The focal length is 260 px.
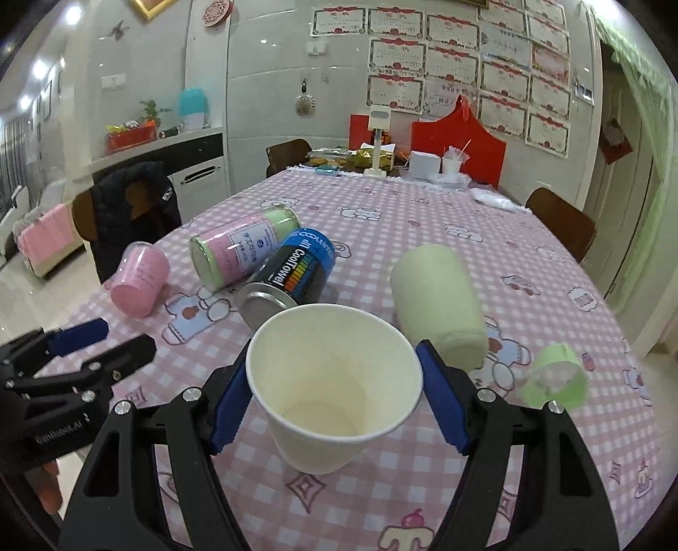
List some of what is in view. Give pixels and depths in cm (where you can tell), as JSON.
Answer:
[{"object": "small green cup", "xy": [555, 377]}, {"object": "white paper cup", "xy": [335, 382], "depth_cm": 13.5}]

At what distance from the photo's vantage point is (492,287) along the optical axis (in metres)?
0.32

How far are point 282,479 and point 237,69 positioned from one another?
5.602 feet

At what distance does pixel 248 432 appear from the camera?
0.517 ft

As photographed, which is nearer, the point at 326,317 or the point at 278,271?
the point at 326,317

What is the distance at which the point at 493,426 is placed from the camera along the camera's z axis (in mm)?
55

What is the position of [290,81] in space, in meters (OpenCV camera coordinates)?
(-0.246, -1.022, 1.072)

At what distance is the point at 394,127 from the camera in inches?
43.39

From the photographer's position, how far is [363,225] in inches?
18.09

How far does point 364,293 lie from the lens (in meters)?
0.30

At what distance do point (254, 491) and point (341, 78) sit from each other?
143.3cm

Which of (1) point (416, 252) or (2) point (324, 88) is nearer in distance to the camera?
(1) point (416, 252)

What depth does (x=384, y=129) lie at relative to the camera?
27.03 inches

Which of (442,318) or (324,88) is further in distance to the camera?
(324,88)

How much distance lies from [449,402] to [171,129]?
1.59 meters

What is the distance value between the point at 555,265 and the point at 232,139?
1.63m

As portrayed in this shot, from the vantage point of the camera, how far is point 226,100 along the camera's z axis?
1191mm

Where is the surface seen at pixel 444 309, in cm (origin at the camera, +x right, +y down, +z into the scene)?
(7.9, 2.4, 18.1)
